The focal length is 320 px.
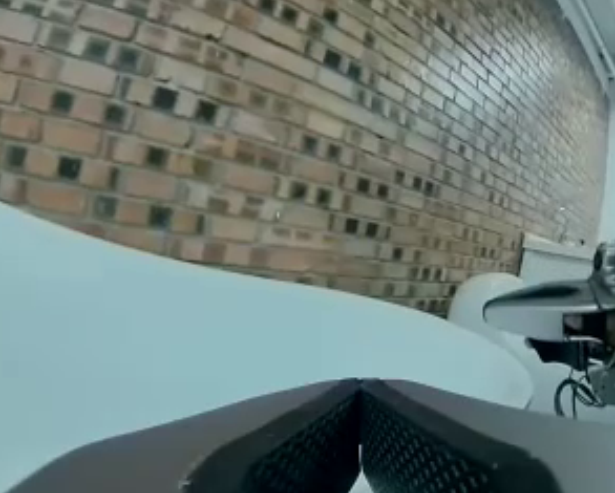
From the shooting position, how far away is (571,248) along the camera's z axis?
1188 millimetres

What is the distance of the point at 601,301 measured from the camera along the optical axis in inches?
7.67

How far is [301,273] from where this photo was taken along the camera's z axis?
828 mm

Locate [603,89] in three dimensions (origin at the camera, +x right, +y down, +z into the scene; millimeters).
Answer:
(2837, -1474, 2066)

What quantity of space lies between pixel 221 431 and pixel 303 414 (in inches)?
0.90

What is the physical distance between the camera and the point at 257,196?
0.73m

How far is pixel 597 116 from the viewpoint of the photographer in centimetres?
197.2

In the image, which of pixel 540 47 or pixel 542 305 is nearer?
pixel 542 305

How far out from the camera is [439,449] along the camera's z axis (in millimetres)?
67

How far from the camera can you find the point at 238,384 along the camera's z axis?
697 millimetres

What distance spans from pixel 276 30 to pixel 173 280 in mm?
612

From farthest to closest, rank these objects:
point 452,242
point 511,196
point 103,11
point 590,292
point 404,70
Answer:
point 511,196
point 452,242
point 404,70
point 103,11
point 590,292

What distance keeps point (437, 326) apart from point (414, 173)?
0.50 m

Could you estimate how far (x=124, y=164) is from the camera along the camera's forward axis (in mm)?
585

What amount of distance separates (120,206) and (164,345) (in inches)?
11.45

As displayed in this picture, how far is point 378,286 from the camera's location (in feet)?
3.18

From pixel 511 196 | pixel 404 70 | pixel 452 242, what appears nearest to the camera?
pixel 404 70

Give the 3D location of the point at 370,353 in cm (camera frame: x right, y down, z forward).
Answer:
(15.4, 27.2, 77.4)

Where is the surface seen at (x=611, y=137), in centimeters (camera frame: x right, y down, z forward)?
(298.9, -102.2, 219.4)

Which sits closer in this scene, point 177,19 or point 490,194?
point 177,19

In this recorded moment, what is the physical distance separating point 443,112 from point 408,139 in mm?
214

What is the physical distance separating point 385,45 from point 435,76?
24.1cm

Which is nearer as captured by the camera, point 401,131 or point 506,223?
point 401,131
